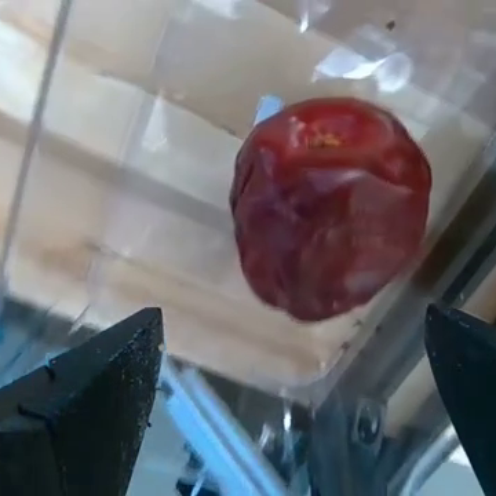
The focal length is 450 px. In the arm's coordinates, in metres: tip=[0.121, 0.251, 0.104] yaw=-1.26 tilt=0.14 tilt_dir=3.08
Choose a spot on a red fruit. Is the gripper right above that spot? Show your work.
Red fruit: at (331, 186)
Where the gripper would land: (290, 239)
Error right in the image ≈ 0.011 m
Error up in the image ≈ 0.019 m
Image right, in the arm's axes = (cos(yaw), sin(yaw)) = (cos(-1.26), sin(-1.26)) = (0.306, -0.952)
Image up, in the arm's axes = (-sin(yaw), cos(yaw)) = (0.952, 0.306)
Move = error right * image right + error up * image up = 0.011 * (0.306, -0.952) + 0.019 * (0.952, 0.306) = (0.021, -0.005) m
Target = tip + move = (0.121, 0.251) + (0.021, -0.005) = (0.142, 0.246) m
Length of the move = sqrt(0.021^2 + (-0.005)^2) = 0.022 m
Lined up (within 0.02 m)? 0.022 >= 0.02, so no
